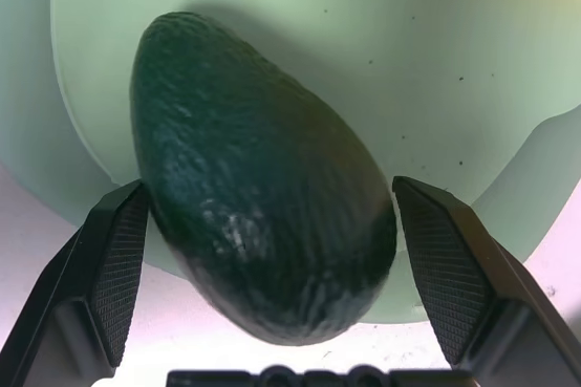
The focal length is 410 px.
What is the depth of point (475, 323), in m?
0.082
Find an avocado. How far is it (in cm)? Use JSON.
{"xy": [274, 213], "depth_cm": 9.1}
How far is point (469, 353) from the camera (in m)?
0.085
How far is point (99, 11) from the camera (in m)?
0.135
